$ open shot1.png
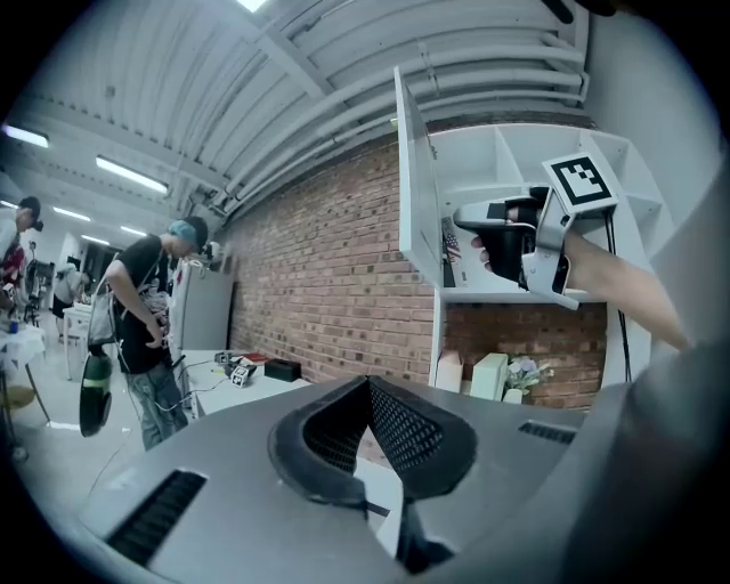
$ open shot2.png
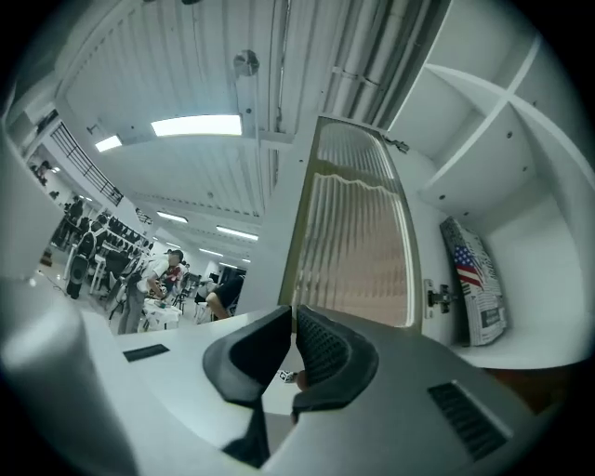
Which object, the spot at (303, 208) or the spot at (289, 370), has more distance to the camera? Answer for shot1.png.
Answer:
The spot at (303, 208) is the farther one.
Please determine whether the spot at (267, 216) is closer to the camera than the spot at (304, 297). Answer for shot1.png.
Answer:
No.
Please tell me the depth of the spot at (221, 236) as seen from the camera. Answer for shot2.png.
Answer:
366.7 cm.
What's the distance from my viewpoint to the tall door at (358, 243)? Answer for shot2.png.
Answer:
The camera is 20.1 cm from the tall door at (358, 243).
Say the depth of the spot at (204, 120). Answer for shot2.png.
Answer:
Approximately 92.9 cm.
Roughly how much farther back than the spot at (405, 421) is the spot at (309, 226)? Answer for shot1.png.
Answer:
About 116.4 cm.
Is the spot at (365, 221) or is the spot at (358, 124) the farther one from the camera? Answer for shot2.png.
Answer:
The spot at (358, 124), by depth.
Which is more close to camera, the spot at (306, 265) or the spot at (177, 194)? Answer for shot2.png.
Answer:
The spot at (306, 265) sits closer.
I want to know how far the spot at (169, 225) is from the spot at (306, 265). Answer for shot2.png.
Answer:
About 517.3 cm, straight-line.
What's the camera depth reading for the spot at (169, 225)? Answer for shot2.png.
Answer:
That's 353.3 cm.
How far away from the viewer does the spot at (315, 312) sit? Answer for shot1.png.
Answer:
The depth is 105.8 cm.
